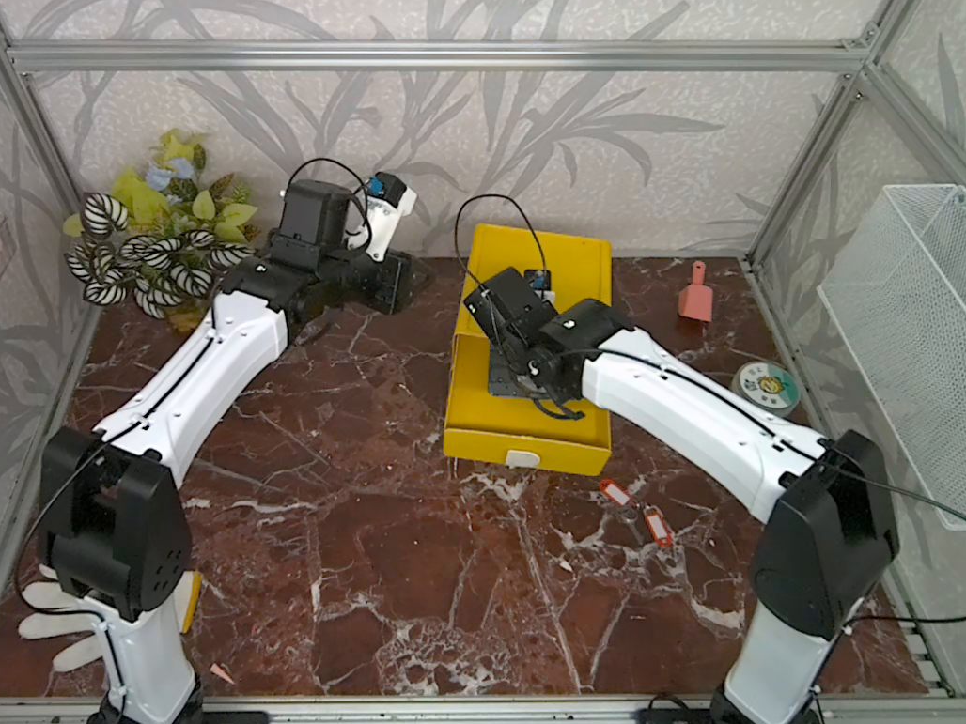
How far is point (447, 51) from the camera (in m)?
0.97
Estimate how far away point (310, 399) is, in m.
1.05
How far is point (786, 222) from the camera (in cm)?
117.0
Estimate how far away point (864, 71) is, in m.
0.96
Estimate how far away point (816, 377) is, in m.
1.12
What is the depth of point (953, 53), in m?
0.85
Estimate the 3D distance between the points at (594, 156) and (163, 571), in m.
0.91
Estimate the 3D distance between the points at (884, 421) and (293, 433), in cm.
74.1
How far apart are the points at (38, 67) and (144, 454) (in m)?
0.72
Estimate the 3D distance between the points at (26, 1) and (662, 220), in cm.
103.5
